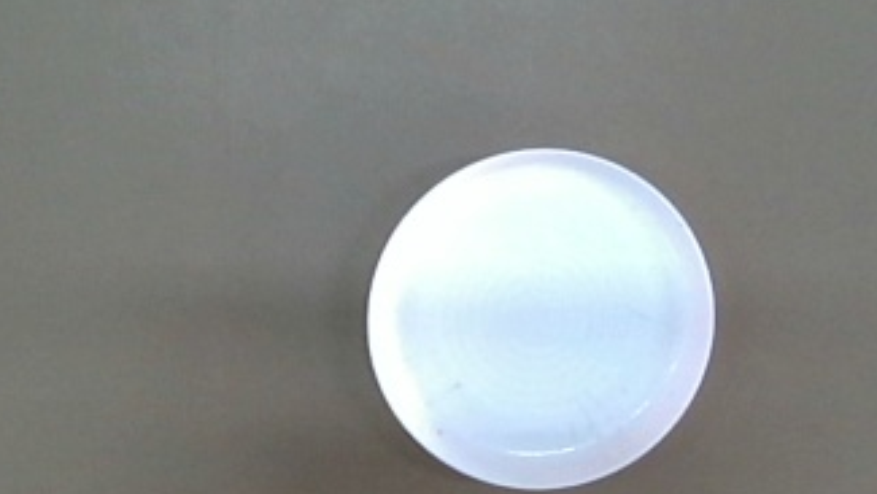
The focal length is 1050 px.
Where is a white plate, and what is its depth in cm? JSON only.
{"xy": [543, 290], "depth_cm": 56.6}
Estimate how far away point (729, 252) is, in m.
0.57
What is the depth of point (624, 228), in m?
0.56
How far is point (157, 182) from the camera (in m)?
0.56
